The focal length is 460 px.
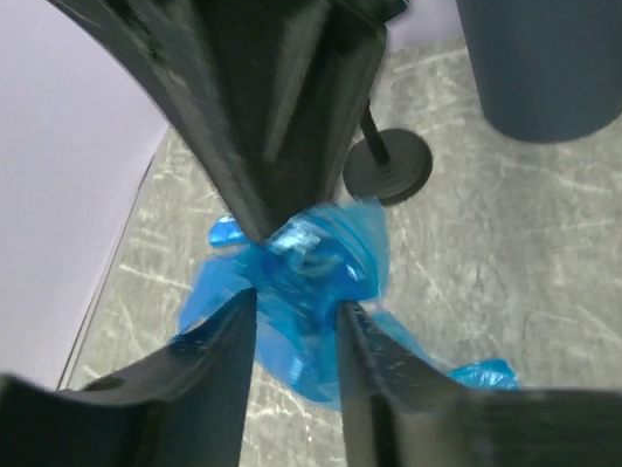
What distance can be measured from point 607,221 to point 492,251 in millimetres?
107

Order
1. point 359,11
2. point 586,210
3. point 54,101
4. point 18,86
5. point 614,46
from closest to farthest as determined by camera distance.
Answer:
point 359,11
point 614,46
point 586,210
point 18,86
point 54,101

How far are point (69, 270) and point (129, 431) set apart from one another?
0.70 meters

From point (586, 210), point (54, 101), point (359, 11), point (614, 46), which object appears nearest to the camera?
point (359, 11)

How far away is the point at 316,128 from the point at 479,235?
380mm

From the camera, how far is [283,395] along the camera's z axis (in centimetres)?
47.4

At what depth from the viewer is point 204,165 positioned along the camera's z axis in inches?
5.12

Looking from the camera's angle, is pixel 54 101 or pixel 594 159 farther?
pixel 54 101

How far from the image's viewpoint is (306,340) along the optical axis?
5.42 inches

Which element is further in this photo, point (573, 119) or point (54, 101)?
point (54, 101)

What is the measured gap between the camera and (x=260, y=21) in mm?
127

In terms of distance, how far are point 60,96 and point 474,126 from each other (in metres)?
0.56

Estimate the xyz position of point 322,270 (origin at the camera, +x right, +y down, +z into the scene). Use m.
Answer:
(0.003, 0.011, 0.133)

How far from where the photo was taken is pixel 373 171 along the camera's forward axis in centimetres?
55.5

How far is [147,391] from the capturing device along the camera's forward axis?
71 millimetres

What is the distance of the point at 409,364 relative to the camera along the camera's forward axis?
8.2 centimetres

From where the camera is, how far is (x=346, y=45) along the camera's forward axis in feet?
0.46

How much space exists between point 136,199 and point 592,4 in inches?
25.60

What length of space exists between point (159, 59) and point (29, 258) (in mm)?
591

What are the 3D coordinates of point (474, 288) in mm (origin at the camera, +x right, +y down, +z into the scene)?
(162, 55, 450)

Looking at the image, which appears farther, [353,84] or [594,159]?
[594,159]

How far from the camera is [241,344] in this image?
0.324 ft

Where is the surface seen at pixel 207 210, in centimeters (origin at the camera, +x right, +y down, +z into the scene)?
(-14.9, -3.3, 66.2)
